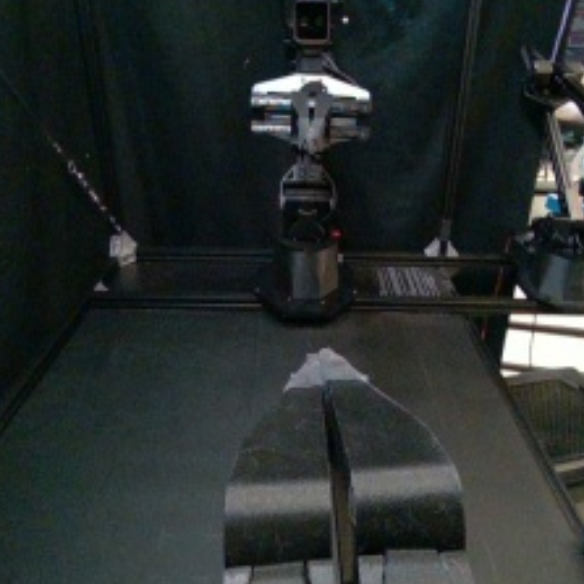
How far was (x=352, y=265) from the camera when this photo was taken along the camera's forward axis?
96.7 centimetres

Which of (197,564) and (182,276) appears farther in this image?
(182,276)

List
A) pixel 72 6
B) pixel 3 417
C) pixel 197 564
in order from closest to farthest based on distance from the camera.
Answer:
pixel 197 564 < pixel 3 417 < pixel 72 6

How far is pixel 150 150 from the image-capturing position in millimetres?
969

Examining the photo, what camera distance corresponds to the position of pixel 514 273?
939 millimetres

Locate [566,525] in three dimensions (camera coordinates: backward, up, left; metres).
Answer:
(-0.466, -0.207, -0.326)

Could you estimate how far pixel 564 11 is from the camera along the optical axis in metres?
0.82

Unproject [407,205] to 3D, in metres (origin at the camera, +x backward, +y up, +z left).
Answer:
(-0.969, 0.153, -0.273)

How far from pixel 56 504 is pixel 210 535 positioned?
195mm

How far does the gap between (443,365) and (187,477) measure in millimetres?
435

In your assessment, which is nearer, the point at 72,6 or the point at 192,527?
the point at 192,527

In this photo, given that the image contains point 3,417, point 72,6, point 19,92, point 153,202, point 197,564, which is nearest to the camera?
point 197,564

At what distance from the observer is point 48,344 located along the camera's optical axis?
0.71m

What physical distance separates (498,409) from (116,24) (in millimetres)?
927

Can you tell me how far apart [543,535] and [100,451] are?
0.56m

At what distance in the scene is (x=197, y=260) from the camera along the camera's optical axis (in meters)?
0.98

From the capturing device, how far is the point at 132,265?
0.96 meters

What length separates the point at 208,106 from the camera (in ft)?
3.06

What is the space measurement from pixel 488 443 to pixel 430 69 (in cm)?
60.2

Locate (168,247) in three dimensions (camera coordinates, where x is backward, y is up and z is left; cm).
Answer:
(-101.7, 8.1, 30.1)

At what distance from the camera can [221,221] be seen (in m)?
1.02

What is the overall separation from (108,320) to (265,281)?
1.018 ft
